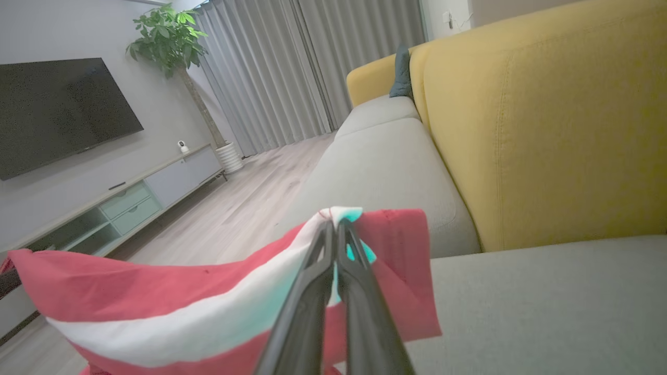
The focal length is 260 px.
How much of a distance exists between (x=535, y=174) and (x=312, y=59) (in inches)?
141.81

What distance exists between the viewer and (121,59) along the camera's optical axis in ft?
8.32

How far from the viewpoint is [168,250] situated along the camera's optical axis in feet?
6.27

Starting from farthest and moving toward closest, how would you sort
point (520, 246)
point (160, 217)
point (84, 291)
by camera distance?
point (160, 217)
point (520, 246)
point (84, 291)

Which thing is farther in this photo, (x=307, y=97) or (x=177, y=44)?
(x=307, y=97)

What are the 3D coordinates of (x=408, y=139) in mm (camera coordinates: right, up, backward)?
(324, 300, -1114)

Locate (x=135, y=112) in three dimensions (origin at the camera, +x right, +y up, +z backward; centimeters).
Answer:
(-206.3, 100.3, -260.5)

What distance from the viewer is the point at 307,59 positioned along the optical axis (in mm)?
3367

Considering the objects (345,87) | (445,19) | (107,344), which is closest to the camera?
(107,344)

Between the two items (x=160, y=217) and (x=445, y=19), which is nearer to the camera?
(x=445, y=19)

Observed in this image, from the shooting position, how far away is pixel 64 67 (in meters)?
2.00

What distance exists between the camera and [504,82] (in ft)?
1.27

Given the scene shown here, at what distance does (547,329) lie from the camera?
279 millimetres

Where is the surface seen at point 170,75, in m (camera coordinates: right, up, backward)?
(-1.980, 1.621, -3.052)

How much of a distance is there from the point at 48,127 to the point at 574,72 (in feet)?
9.70

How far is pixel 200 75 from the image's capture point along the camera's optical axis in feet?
11.88

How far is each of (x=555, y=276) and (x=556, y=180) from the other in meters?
0.17

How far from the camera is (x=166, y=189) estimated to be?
242.5 cm

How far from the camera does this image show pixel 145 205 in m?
2.23

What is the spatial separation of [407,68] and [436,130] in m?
1.27

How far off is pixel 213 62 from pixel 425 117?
11.440 feet

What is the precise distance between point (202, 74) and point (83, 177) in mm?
2318

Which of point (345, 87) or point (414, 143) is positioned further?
point (345, 87)
